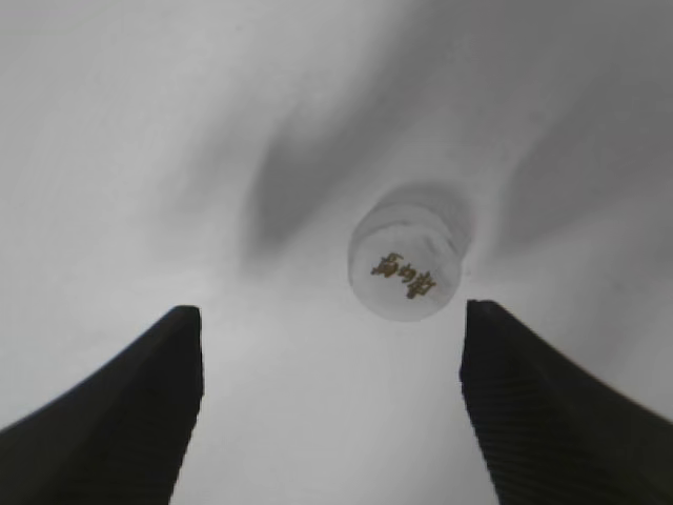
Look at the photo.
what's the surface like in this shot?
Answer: It's a plain, smooth, pale grey-white surface with soft shadows across it.
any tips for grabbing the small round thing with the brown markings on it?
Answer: Center the fingers on either side of it and close gently on its rounded sides, since it looks smooth and could slip.
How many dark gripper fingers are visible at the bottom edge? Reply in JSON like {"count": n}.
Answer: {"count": 2}
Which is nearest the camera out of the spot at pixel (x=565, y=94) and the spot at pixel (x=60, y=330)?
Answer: The spot at pixel (x=565, y=94).
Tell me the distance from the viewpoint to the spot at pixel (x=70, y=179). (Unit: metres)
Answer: 0.133 m.
